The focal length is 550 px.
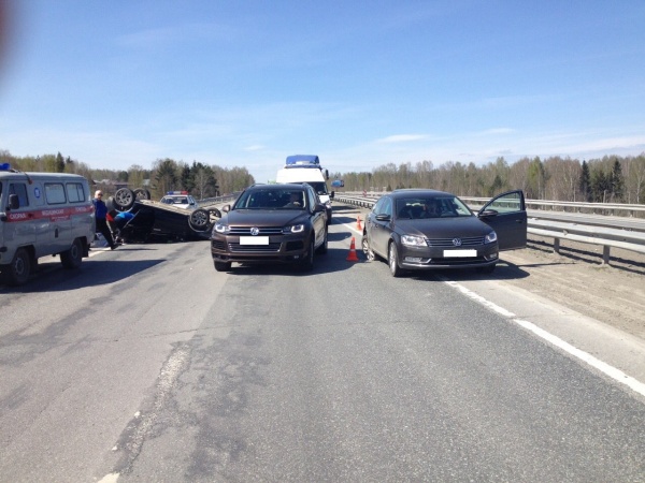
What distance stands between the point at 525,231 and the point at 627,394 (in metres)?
6.96

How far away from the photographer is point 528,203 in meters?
35.6

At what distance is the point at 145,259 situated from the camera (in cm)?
1406

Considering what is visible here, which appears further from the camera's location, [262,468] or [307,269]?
[307,269]

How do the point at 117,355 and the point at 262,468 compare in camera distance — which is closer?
the point at 262,468

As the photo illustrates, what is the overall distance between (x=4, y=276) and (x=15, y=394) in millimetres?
5982

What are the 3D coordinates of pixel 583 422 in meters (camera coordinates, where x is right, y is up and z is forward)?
(1.82, -1.27, 3.87)

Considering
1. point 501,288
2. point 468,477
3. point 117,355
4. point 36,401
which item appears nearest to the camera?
point 468,477

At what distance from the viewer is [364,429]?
3.83 metres

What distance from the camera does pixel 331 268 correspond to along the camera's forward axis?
11703mm

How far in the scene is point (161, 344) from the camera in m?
6.05

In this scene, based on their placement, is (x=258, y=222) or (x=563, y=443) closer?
(x=563, y=443)

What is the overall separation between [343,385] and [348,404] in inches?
15.3

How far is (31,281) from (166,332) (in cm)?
552

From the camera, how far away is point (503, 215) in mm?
10914

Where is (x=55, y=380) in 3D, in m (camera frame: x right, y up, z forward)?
(-2.38, -1.24, 4.93)

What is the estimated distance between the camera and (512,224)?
10.9 meters

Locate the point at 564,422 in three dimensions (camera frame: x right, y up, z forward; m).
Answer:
(1.70, -1.27, 3.89)

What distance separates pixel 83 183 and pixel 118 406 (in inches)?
383

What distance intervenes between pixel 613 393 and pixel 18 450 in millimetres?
4342

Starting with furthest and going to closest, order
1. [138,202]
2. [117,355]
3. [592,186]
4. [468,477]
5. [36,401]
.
[592,186] > [138,202] > [117,355] > [36,401] > [468,477]

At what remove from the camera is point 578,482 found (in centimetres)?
311

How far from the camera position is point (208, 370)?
16.8 feet
